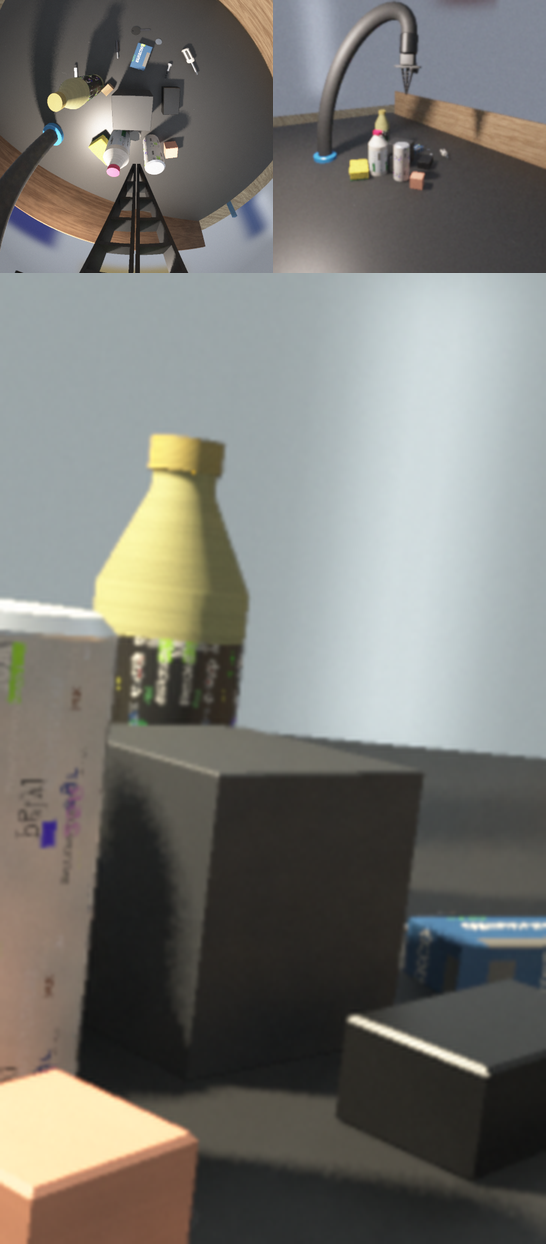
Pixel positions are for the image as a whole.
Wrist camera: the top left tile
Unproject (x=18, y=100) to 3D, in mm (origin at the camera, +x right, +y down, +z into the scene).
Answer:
(-482, -146, 335)

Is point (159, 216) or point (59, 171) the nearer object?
point (159, 216)

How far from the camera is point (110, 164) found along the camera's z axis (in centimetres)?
28.0

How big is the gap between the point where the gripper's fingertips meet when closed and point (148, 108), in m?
0.192

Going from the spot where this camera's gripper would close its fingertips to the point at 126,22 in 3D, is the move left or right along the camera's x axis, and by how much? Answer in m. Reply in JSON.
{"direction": "left", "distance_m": 0.025}

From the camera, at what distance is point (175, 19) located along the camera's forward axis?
0.229 meters

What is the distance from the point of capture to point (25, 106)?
0.350 m

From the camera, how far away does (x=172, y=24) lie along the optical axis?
0.781ft

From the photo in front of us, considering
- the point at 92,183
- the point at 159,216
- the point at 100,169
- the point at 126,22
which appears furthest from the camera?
the point at 92,183

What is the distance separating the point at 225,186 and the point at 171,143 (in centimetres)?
54.6

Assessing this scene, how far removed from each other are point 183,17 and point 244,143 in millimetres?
555

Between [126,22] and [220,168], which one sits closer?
[126,22]

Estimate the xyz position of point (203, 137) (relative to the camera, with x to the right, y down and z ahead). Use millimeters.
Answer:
(246, 5, 418)

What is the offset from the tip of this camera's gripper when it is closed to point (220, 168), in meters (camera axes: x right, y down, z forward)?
(0.409, 0.130, 0.398)

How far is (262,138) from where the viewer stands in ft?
1.375

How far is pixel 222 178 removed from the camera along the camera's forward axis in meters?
0.547

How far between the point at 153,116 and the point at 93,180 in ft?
1.321

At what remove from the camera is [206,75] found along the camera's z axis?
309 mm

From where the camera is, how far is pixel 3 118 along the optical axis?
0.368m

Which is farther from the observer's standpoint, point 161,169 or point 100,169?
point 100,169

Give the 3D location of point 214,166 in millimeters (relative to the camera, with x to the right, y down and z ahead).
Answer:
(359, 137, 494)

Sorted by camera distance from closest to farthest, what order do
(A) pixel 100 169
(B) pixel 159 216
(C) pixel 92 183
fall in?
1. (B) pixel 159 216
2. (A) pixel 100 169
3. (C) pixel 92 183

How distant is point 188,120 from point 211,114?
0.290ft

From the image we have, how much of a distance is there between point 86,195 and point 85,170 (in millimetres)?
171

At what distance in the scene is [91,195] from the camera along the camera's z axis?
578mm

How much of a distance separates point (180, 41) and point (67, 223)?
2.535 feet

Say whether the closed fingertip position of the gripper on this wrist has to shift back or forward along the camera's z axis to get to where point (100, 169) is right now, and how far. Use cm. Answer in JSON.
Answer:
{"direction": "forward", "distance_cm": 38.9}
